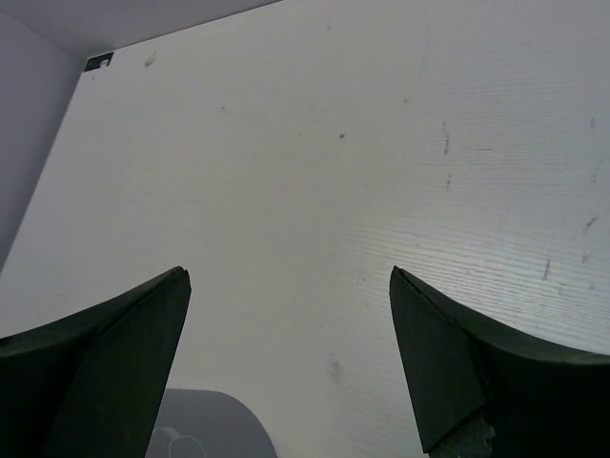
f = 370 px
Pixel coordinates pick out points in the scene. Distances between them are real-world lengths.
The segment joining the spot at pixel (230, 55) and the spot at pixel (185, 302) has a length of 503 mm.
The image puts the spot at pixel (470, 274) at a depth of 295 mm.
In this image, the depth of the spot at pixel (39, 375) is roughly 62 mm.
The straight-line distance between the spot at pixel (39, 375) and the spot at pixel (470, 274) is 291 mm.
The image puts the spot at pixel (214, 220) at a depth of 463 mm.
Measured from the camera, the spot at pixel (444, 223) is 317 mm away.
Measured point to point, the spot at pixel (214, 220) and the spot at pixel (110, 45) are 551 mm apart.
